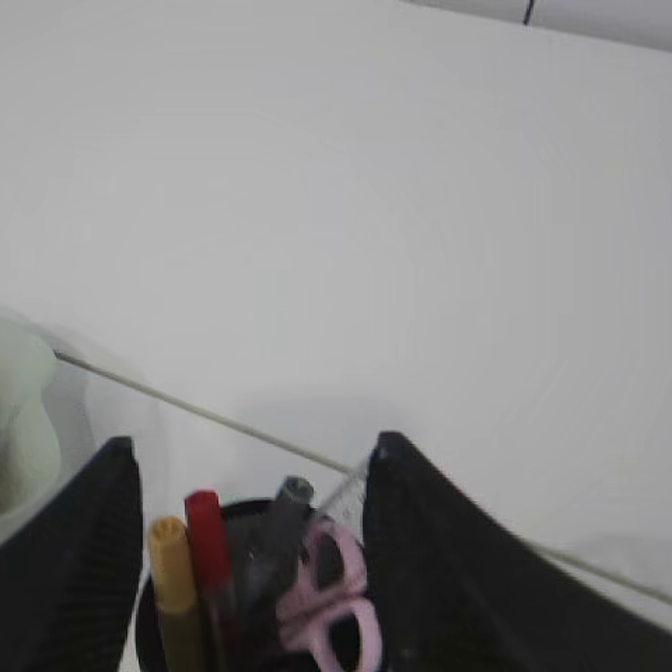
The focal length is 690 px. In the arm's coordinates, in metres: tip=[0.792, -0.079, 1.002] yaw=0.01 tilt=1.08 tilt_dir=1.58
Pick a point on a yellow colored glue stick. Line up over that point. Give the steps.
Yellow colored glue stick: at (172, 571)
Spot straight below the gripper: (242, 629)
Error right in the picture: about -0.021 m
Error up in the picture: about 0.012 m
Picture right, in the arm's axes = (cos(yaw), sin(yaw)) = (cos(0.01), sin(0.01)) = (1.000, 0.010)
Picture up, in the arm's axes = (-sin(yaw), cos(yaw)) = (-0.010, 1.000)
Move = error right * picture right + error up * picture up = -0.021 * (1.000, 0.010) + 0.012 * (-0.010, 1.000) = (-0.021, 0.012) m
New position = tip + move = (0.792, -0.079) + (-0.021, 0.012) = (0.771, -0.067) m
Distance to move = sqrt((-0.021)^2 + 0.012^2) = 0.024 m
Lined up already (within 0.02 m)? 0.024 >= 0.02, so no
